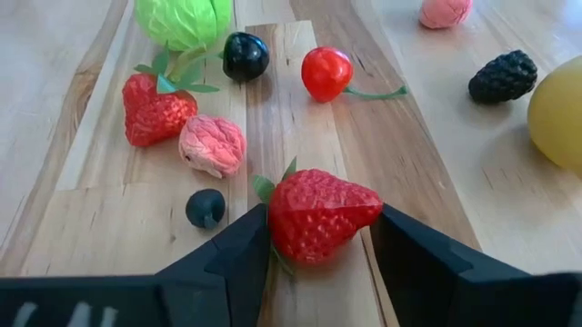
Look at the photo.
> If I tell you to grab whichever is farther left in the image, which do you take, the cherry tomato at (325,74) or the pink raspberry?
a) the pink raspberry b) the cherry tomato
a) the pink raspberry
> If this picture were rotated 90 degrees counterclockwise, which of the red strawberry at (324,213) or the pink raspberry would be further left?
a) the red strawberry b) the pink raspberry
b) the pink raspberry
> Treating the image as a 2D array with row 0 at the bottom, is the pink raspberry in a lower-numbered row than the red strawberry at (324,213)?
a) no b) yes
a) no
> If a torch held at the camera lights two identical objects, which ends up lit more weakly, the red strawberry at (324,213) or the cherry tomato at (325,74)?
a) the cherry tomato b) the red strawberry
a) the cherry tomato
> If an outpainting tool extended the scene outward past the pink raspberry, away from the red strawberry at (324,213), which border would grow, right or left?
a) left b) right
a) left
